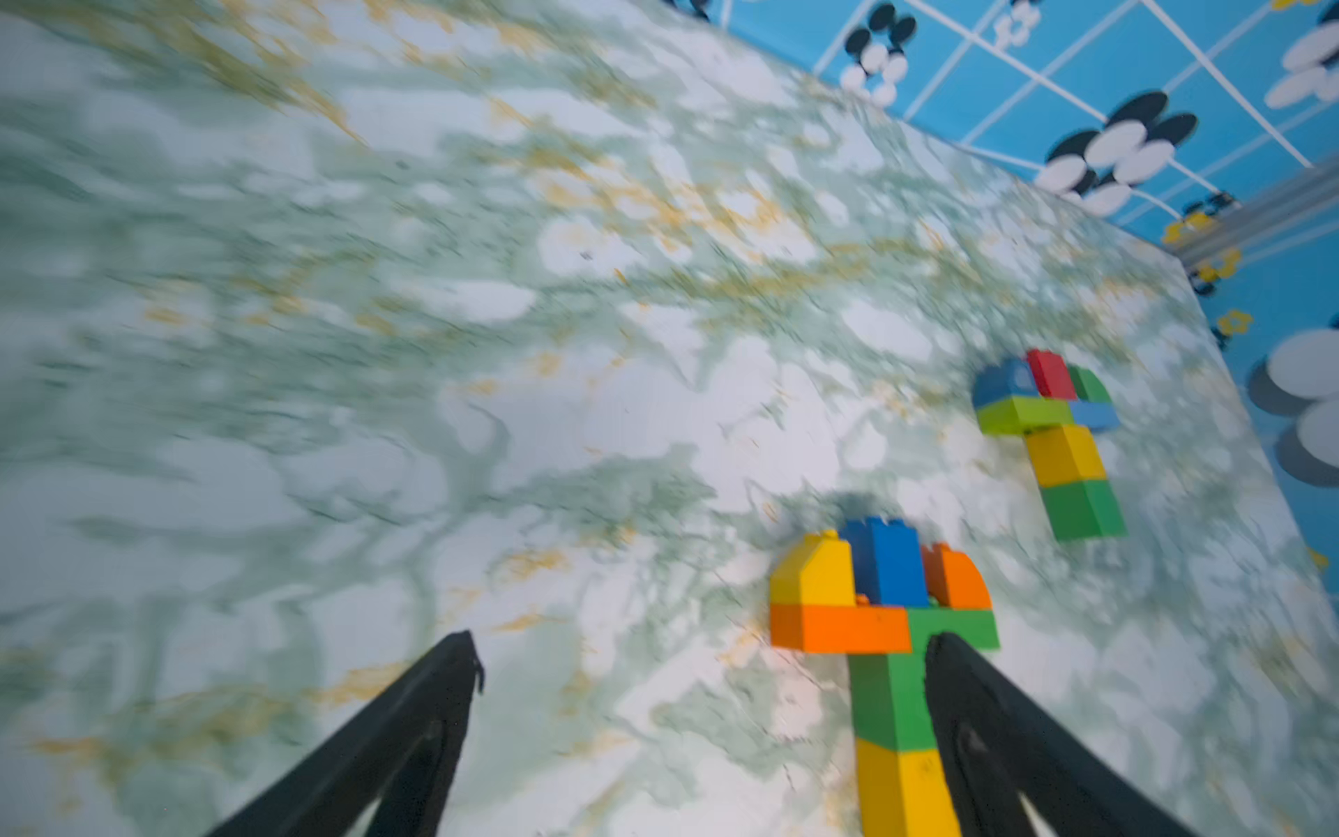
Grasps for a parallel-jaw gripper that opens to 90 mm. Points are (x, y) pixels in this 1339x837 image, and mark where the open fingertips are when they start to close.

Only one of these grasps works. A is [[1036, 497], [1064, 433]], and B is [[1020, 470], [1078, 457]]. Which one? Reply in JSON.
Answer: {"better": "B", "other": "finger_hits_object"}

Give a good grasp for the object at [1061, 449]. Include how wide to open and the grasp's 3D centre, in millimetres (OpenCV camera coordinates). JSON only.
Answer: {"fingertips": [[1010, 353], [1011, 448]], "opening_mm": 87, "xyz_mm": [258, 4, 380]}

